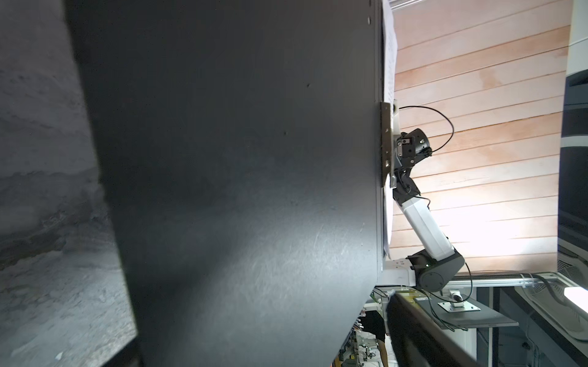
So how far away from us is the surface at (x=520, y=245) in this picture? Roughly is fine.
About 81 centimetres.

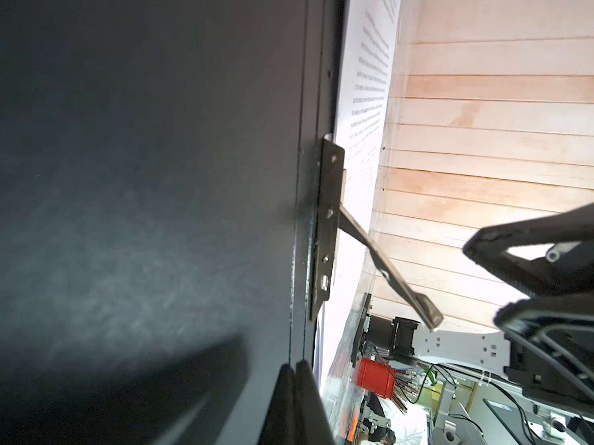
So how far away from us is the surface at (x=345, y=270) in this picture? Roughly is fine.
About 25 centimetres.

